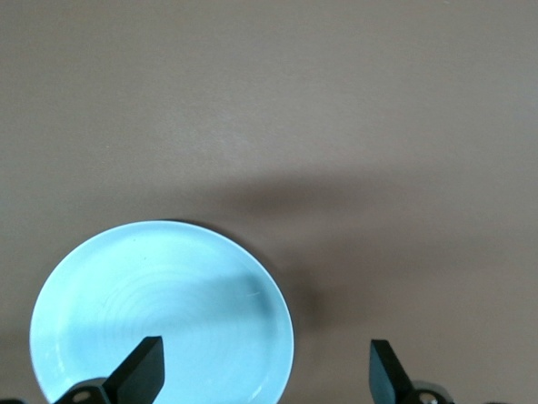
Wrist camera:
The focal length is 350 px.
- By how much, and which way, is the plate at (164,318) off to the side of the gripper?
- 3.4 in to the left
- Find the depth of the plate at (164,318).
- 10.4 in
